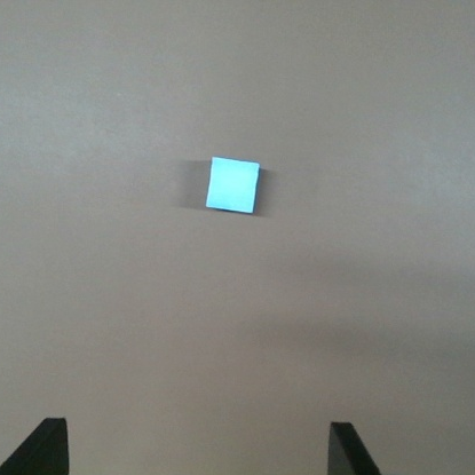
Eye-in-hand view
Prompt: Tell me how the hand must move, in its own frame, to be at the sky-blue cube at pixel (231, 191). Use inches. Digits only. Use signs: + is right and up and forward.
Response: +0.6, +5.4, +15.8

